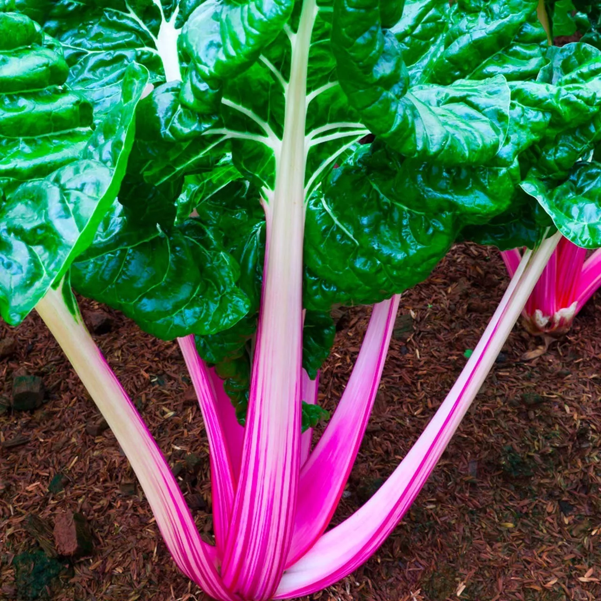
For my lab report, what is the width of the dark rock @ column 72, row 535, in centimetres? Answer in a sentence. For the dark rock @ column 72, row 535, the width is 2.7 centimetres.
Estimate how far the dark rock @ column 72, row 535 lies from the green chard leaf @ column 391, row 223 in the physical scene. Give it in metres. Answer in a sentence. The segment joining the green chard leaf @ column 391, row 223 and the dark rock @ column 72, row 535 has a length of 0.331 metres.
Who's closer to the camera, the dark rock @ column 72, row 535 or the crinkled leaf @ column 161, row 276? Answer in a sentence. Of the dark rock @ column 72, row 535 and the crinkled leaf @ column 161, row 276, the lower depth value goes to the crinkled leaf.
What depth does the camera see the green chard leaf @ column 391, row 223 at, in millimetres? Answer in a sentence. The green chard leaf @ column 391, row 223 appears at a camera distance of 606 millimetres.
